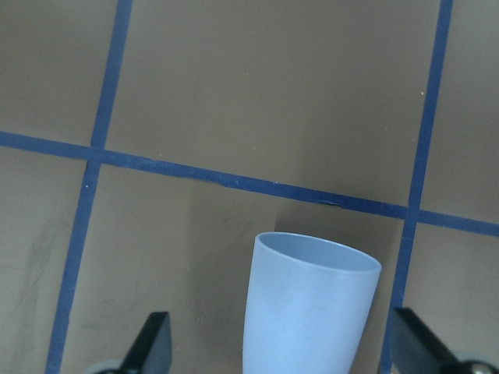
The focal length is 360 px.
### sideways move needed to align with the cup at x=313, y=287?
It comes to 2.1 cm right.

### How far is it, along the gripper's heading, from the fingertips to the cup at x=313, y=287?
3.6 cm forward.

